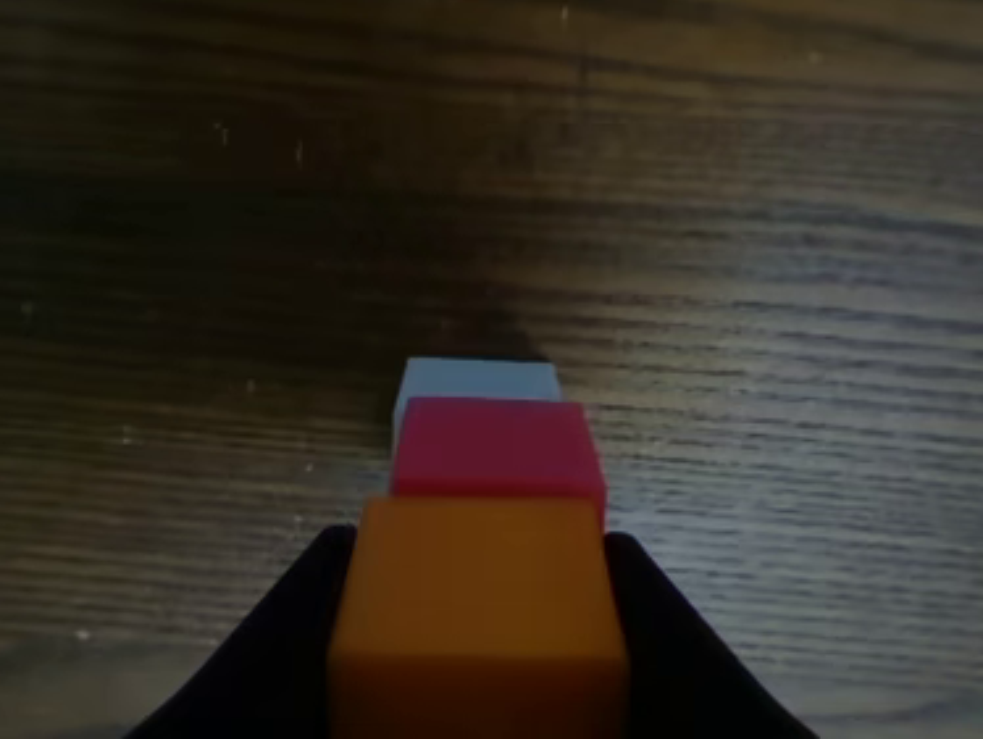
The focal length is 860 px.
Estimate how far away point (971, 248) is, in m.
0.15
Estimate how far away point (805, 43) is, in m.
0.14
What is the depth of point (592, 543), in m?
0.09
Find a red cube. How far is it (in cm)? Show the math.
Pixel: (498, 453)
Edges: (397, 442), (596, 457)
Size in the image = √((596 − 397)² + (457 − 442)²) = 200 px
True size ≈ 2.5 cm
Depth = focal length × true size ÷ size in the image = 860 × 2.5 ÷ 200 = 10.8 cm
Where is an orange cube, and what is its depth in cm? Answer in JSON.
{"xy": [479, 640], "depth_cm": 7.6}
